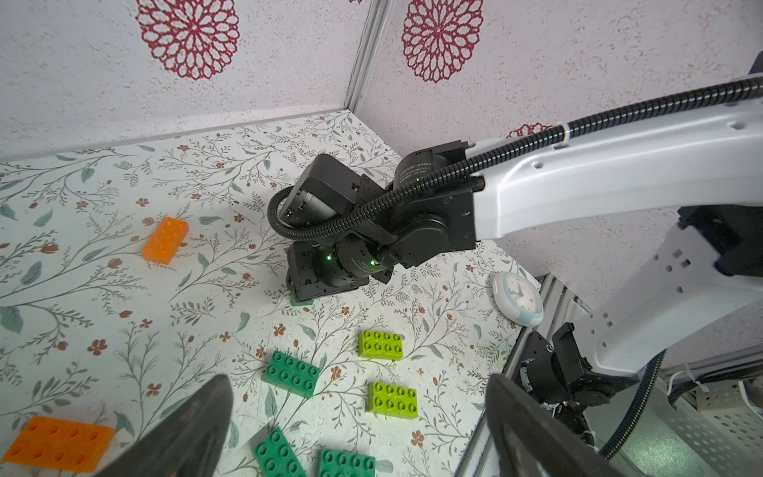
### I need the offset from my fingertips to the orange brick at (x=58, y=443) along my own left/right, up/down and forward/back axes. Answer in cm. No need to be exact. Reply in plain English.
About 27 cm to the left, 17 cm down and 7 cm forward.

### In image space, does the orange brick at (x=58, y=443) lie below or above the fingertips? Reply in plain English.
The orange brick at (x=58, y=443) appears below the fingertips in the picture.

